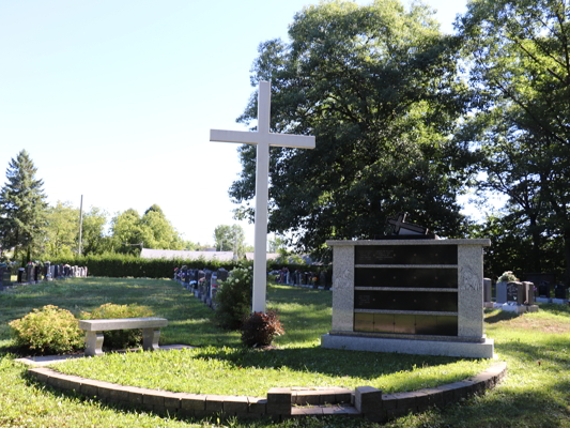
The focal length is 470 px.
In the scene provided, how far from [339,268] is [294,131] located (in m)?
18.2

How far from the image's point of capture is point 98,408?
4.70 m

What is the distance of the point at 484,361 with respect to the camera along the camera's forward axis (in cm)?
695

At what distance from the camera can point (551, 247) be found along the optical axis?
32.6m

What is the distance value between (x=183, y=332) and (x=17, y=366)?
3.56 meters

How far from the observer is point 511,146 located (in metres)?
31.8

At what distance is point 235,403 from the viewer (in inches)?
177

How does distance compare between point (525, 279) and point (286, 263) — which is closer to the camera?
point (525, 279)

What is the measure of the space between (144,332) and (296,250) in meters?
19.9

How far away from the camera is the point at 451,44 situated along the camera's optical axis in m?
24.9

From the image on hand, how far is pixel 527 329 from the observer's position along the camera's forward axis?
1181cm

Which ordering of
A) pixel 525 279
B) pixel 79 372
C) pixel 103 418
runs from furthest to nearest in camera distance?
pixel 525 279 → pixel 79 372 → pixel 103 418

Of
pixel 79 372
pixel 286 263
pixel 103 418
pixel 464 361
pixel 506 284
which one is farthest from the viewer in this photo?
pixel 286 263

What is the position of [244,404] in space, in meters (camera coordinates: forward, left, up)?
(4.46, 0.38, -1.80)

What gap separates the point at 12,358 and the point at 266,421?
4280mm

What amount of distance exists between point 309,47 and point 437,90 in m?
7.29

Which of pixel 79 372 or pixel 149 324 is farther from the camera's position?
pixel 149 324

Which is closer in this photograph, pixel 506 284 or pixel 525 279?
pixel 506 284

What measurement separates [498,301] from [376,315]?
9.61m

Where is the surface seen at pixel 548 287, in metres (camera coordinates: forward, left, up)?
(20.87, -11.47, -3.19)

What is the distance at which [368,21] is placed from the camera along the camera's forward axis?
82.1 ft

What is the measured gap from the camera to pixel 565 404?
5153 millimetres

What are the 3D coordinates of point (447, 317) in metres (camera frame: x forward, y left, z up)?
(7.77, -2.65, -1.68)
